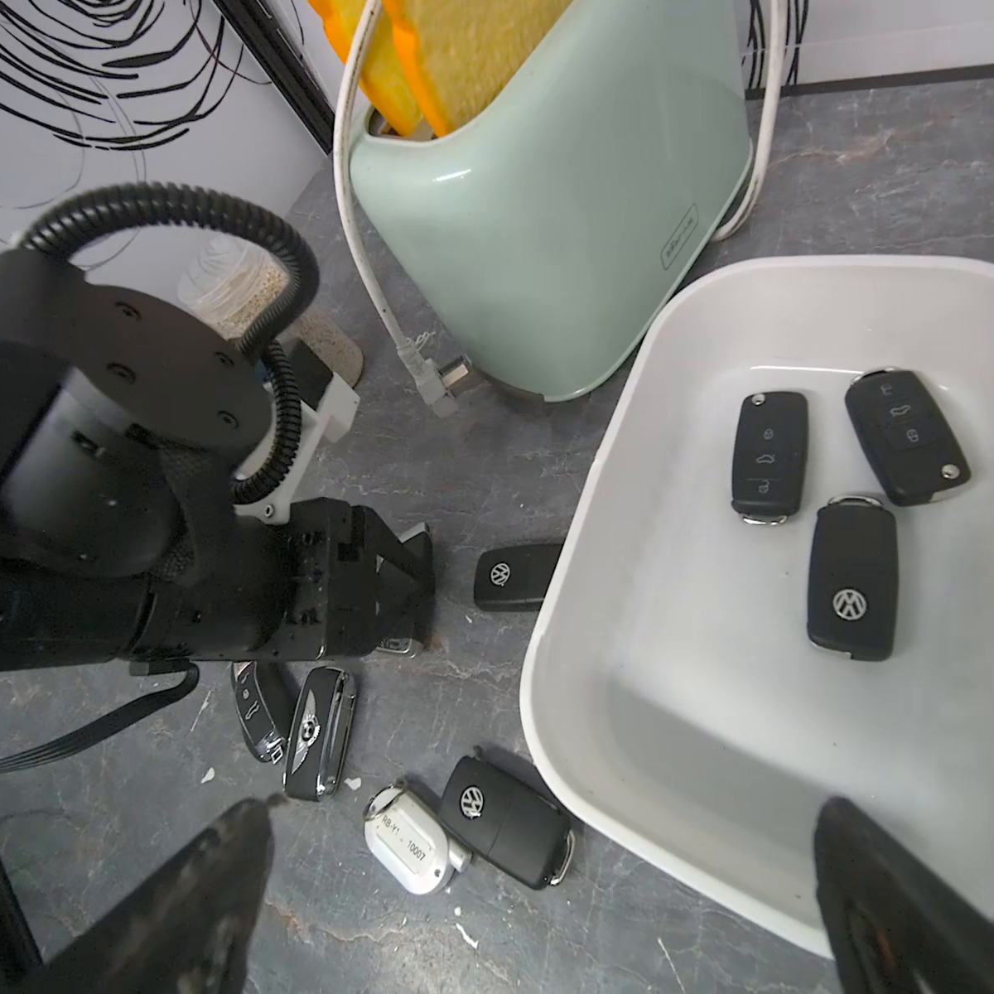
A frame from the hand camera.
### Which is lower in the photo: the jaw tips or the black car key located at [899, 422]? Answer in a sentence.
In the photo, the jaw tips appear lower than the black car key located at [899, 422].

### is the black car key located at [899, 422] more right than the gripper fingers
Yes

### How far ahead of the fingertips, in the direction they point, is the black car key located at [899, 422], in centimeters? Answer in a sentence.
Counting only the direction the gripper points, the black car key located at [899, 422] is ahead of the jaw tips by 18.3 cm.

